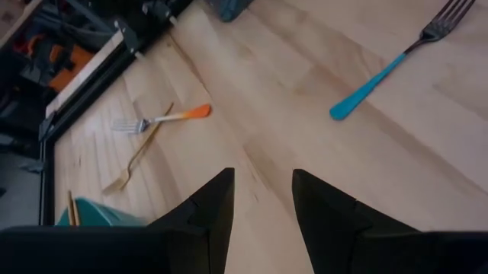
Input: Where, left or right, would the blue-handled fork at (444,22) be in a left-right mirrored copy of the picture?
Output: left
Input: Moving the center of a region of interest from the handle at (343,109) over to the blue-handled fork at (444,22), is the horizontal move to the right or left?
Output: right
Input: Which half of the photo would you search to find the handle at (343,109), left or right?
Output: right
